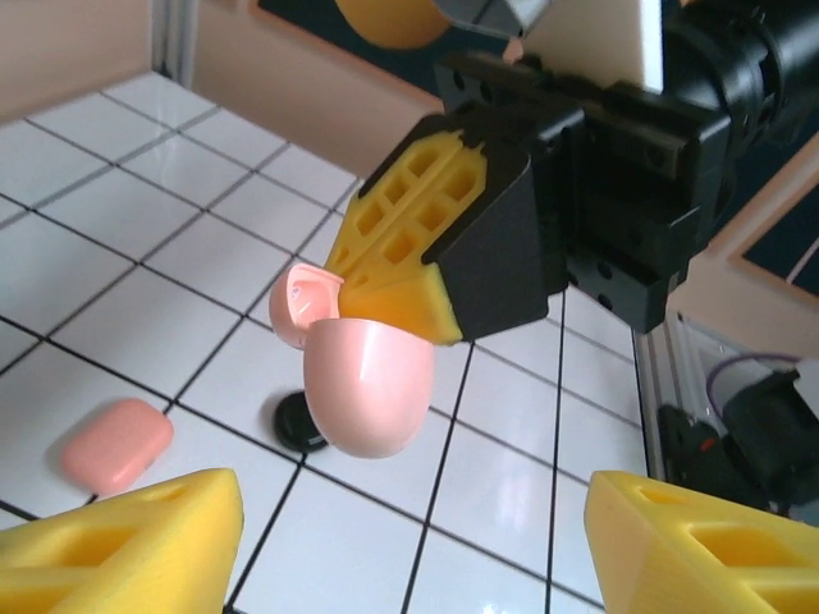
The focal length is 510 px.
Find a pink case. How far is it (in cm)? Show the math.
Pixel: (115, 448)
Opposite edges: (94, 422), (143, 471)
Apparent size = √((143 - 94)² + (471 - 422)²) = 69 px
Actual size ≈ 4.2 cm
Distance from the camera = focal length × actual size / apparent size = 510 × 4.2 / 69 = 31.0 cm
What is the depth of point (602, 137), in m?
0.142
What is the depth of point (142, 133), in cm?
54.9
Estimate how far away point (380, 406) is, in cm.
11.9
